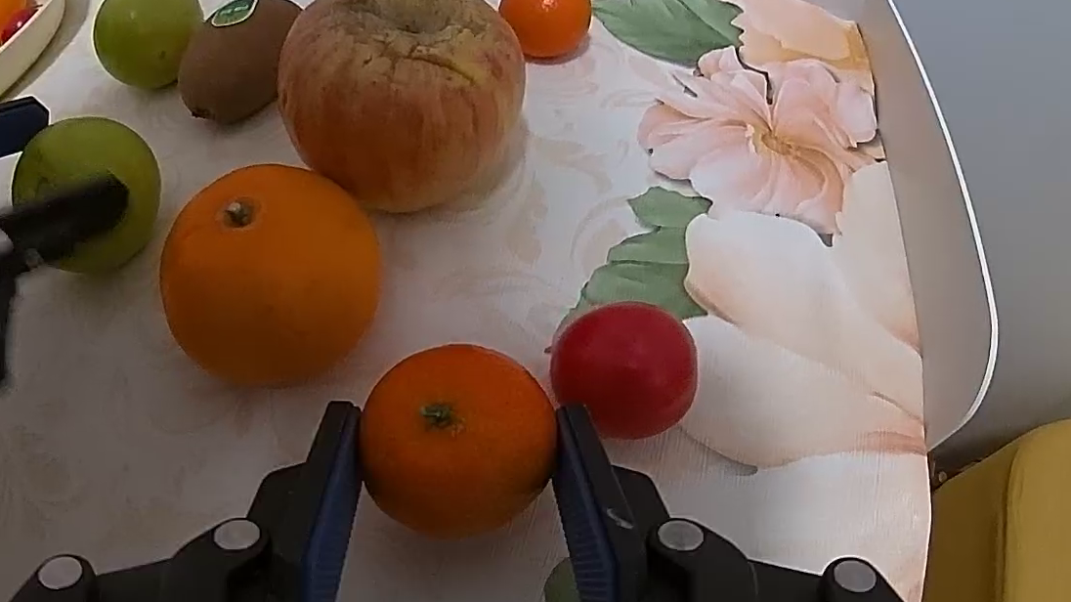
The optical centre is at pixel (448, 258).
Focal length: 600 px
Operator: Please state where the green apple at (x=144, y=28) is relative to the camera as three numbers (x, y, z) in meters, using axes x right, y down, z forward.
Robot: (-0.133, -0.104, 0.220)
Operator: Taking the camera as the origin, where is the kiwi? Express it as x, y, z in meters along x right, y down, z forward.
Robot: (-0.082, -0.078, 0.202)
